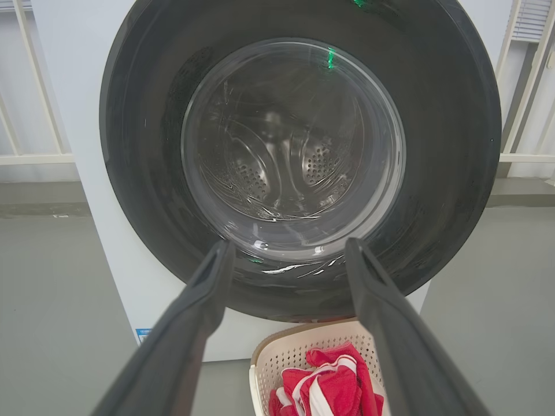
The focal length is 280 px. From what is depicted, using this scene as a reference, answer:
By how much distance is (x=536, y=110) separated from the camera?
3.907 feet

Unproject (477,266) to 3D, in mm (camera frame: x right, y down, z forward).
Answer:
(718, 210, 957)

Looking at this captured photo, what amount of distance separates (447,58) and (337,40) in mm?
134

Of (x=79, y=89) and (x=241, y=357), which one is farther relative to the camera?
(x=241, y=357)

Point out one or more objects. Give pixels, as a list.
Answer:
- door (439,145)
- washing machine (289,245)

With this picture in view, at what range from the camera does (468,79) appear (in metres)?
0.333

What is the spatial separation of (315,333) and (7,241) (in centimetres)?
106.9

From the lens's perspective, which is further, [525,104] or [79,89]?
[525,104]

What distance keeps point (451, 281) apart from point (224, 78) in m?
0.912

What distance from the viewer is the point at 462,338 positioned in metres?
0.675

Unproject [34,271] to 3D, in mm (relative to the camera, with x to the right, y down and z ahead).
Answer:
(-705, 184, 813)

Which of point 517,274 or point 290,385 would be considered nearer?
point 290,385

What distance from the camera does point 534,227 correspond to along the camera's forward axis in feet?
3.953

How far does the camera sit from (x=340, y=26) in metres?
0.340

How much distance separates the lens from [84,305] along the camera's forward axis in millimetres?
712

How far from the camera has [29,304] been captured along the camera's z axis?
70.5 centimetres

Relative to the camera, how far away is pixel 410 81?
36.6cm

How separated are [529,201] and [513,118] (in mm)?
414
